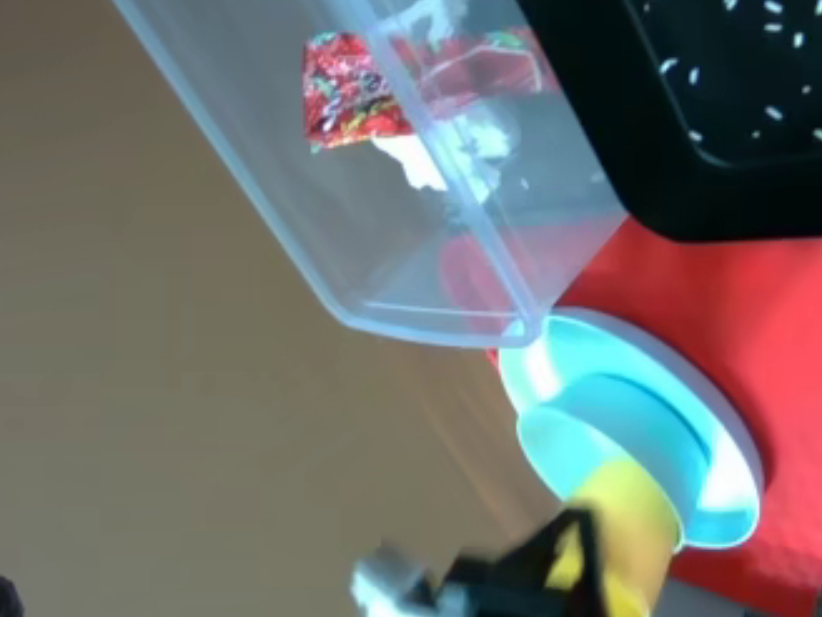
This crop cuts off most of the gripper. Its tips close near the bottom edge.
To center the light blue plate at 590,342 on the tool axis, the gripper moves 9.6 cm right and 13.1 cm down.
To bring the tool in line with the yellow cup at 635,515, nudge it right.
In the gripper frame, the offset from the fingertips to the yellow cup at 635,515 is 11.3 cm right, 20.0 cm down and 27.0 cm forward.
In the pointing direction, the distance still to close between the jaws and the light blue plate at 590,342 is 33.4 cm.
